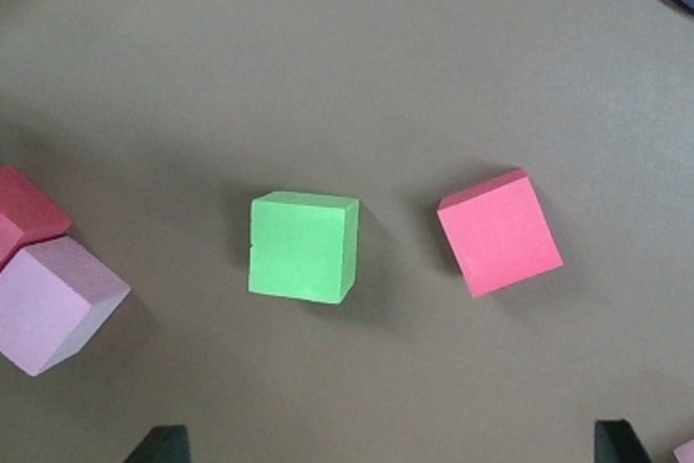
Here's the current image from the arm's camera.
how far is the pink block @ (496, 226) away from the gripper tips
[cm] A rough figure will do.
=> 26
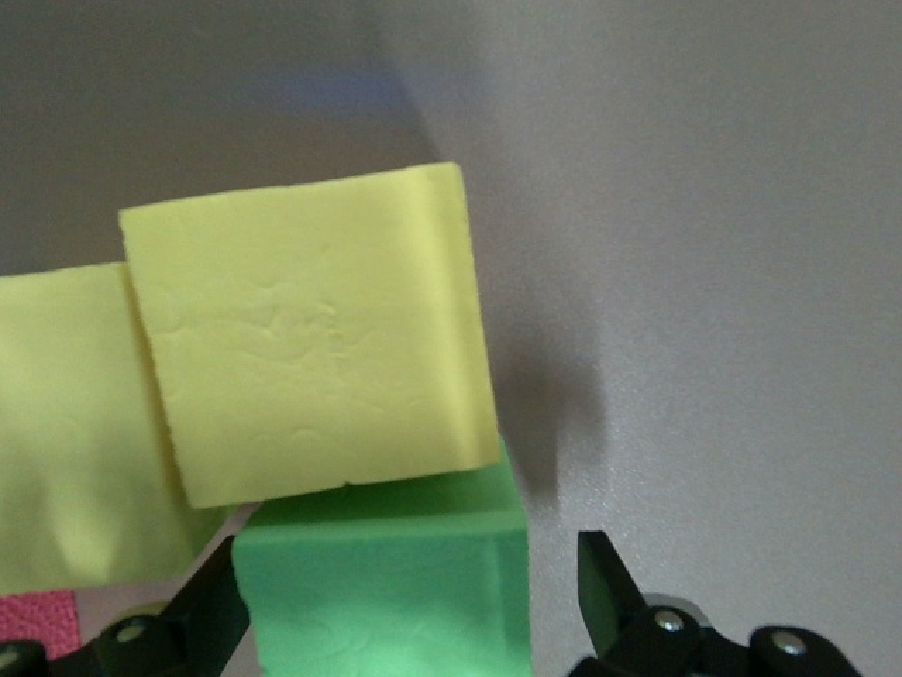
how far is the green block @ (392, 578) away from the gripper tips
[cm] A rough figure will do.
=> 6
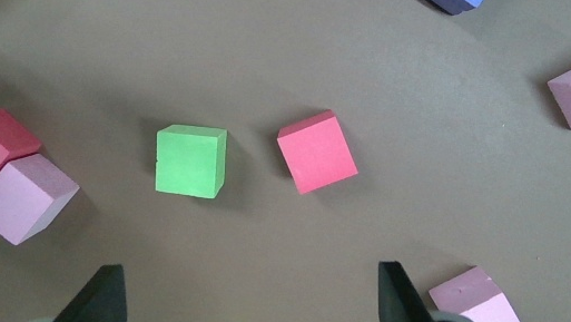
how far is the pink block @ (314, 147) away from the gripper tips
[cm] A rough figure will do.
=> 25
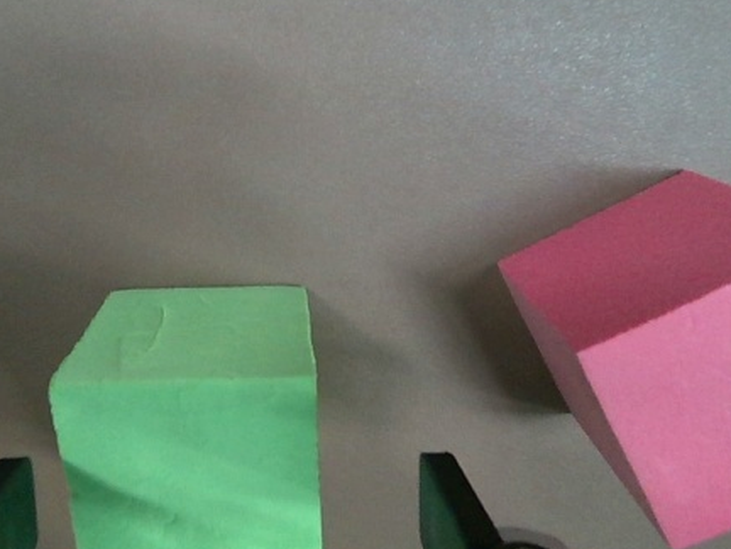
how far is the pink block @ (664, 307) away from the gripper tips
[cm] A rough figure will do.
=> 11
